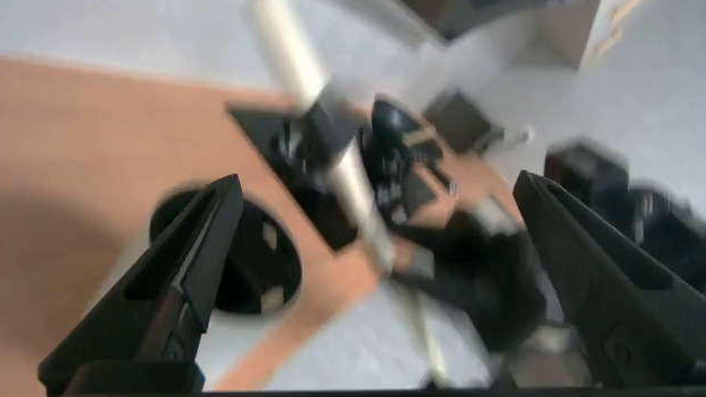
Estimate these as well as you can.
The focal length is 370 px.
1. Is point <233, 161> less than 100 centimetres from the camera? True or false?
True
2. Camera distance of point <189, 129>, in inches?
I'd estimate 26.8 inches.
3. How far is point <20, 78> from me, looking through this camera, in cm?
Depth: 50.0 centimetres.
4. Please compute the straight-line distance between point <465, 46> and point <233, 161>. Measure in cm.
~118.2 centimetres
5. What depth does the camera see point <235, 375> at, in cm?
43.1 centimetres.
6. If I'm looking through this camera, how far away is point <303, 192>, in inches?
It's 31.7 inches away.
